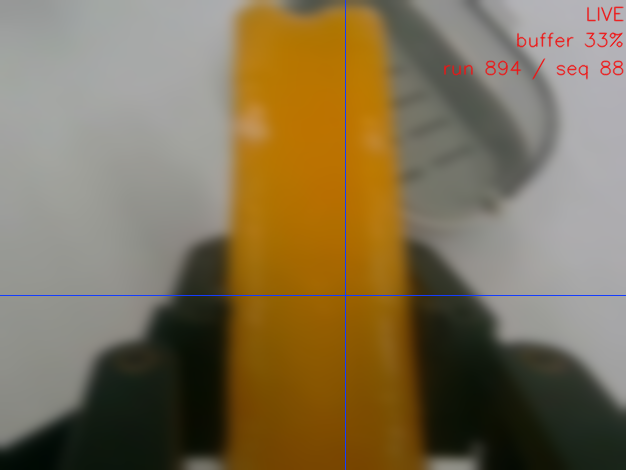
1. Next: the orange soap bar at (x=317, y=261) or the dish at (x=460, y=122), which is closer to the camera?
the orange soap bar
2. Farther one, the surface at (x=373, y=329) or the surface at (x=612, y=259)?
the surface at (x=612, y=259)
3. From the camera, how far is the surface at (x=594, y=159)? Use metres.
0.266m
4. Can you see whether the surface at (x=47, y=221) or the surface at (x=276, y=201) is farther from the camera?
the surface at (x=47, y=221)
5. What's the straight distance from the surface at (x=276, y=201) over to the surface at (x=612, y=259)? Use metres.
0.218m
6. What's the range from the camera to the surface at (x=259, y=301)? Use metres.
0.082m
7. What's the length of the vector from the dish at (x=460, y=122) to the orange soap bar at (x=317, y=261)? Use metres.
0.169m
